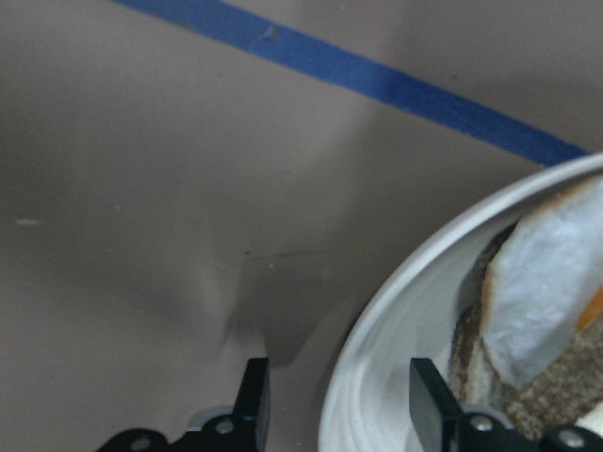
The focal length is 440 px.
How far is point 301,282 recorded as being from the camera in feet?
0.502

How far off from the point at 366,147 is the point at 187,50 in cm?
5.9

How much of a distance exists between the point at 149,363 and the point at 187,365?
0.045 feet

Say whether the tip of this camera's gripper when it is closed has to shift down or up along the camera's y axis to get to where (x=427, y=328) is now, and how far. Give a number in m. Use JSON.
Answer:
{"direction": "up", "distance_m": 0.021}

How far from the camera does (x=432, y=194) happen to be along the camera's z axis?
5.74 inches

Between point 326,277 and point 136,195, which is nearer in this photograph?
point 136,195

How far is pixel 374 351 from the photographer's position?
0.157 metres

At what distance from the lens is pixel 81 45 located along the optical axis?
114mm

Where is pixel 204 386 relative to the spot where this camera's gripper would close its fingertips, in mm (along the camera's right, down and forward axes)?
(-50, 3, 6)

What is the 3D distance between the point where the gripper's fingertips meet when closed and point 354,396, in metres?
0.009

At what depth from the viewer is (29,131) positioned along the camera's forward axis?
0.396ft

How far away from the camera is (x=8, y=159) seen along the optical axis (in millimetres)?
123

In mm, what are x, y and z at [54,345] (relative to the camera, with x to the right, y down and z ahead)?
(-86, 40, 150)

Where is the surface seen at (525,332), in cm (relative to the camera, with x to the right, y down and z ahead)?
(7.1, 3.4, 14.1)

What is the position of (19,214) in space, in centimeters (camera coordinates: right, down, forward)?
(-8.5, -0.4, 13.0)

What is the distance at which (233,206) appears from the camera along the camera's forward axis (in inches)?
5.43

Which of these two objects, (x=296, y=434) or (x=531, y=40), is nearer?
(x=531, y=40)

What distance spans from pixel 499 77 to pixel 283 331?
0.111 meters

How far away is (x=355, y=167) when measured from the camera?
13.8 centimetres

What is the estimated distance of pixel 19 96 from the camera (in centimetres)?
11.7

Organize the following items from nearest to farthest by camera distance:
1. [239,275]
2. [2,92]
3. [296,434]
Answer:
[2,92]
[239,275]
[296,434]

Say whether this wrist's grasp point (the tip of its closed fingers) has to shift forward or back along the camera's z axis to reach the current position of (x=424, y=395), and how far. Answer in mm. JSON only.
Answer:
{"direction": "back", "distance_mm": 24}

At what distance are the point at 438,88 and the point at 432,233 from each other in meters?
0.048

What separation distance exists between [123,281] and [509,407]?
0.425 feet

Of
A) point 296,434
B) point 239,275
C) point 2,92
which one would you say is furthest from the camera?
point 296,434

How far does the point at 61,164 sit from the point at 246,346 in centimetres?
8.6
